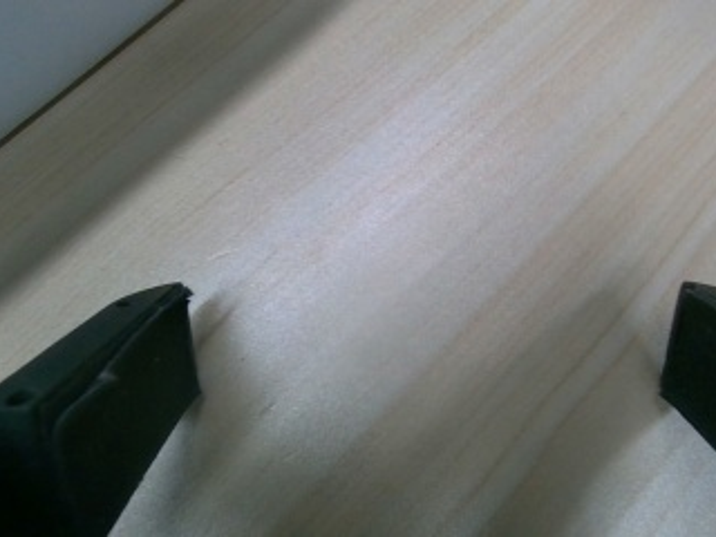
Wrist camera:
The actual distance between the spot at <77, 72> and the spot at <596, 448> is close to 135 mm.
The distance of the spot at <168, 475> from the spot at <186, 133> is about 72 mm.
The distance separating the spot at <430, 106> and the spot at <564, 128> is roughly 31 mm.
The distance between the lens and the spot at <168, 475> is 95 mm.
The range from the camera to the spot at <430, 106> is 111 mm.
The spot at <596, 448> appears at a camera distance of 93 mm.
